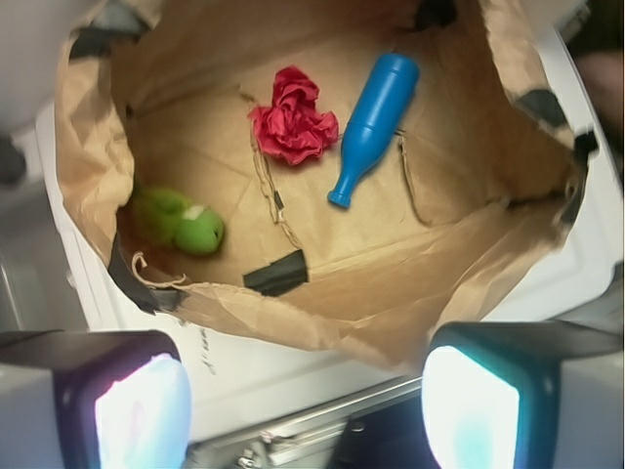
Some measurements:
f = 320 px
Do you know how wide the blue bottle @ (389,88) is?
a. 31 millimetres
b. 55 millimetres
a
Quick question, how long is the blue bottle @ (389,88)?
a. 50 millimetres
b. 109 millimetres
b
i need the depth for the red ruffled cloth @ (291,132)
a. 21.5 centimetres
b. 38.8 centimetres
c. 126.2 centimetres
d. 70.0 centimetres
a
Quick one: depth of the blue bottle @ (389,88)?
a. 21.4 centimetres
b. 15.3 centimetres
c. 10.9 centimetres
a
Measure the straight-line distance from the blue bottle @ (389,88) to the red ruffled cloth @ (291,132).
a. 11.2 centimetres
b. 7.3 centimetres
b
